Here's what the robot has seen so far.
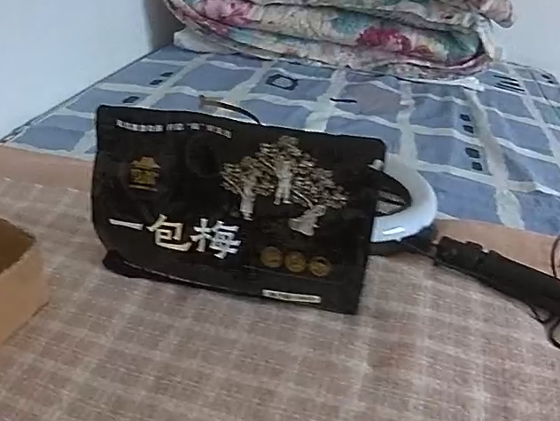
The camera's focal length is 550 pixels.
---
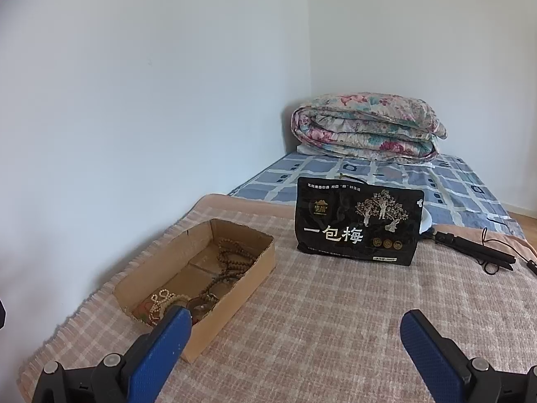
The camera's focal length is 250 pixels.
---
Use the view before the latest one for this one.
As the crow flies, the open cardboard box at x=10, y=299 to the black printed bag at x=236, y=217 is 19.0 cm.
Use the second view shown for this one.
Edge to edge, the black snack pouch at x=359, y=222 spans 14.5 cm.
